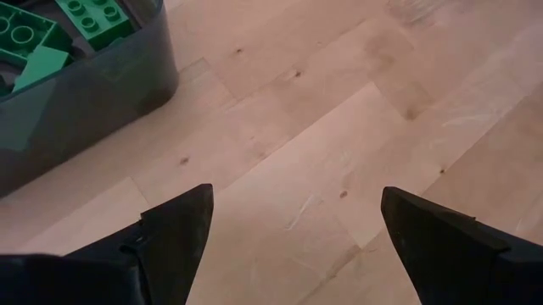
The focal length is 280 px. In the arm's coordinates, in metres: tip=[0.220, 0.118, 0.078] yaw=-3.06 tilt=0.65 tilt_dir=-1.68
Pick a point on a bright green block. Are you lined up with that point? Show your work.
Bright green block: at (49, 59)
Where the gripper would land if it went straight down: (270, 217)
Gap right in the picture ≈ -0.144 m
Gap up in the picture ≈ 0.094 m
Picture right, in the arm's axes = (cos(yaw), sin(yaw)) = (cos(-3.06), sin(-3.06)) = (-0.997, -0.082)
Picture up, in the arm's axes = (-sin(yaw), cos(yaw)) = (0.082, -0.997)
Move = gap right * picture right + gap up * picture up = -0.144 * (-0.997, -0.082) + 0.094 * (0.082, -0.997) = (0.151, -0.082) m
New position = tip + move = (0.220, 0.118) + (0.151, -0.082) = (0.371, 0.036) m
Distance to move = sqrt(0.151^2 + (-0.082)^2) = 0.172 m
Lined up (within 0.02 m)? 0.172 >= 0.02, so no
